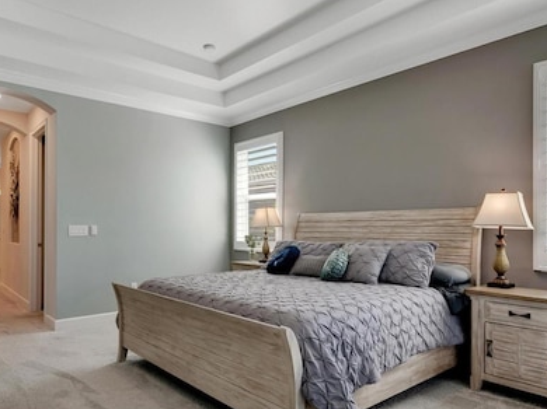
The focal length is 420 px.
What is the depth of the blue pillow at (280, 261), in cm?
380.9
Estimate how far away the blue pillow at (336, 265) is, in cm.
335.7
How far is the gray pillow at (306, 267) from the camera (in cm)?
363.5
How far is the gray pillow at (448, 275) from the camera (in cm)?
313.5
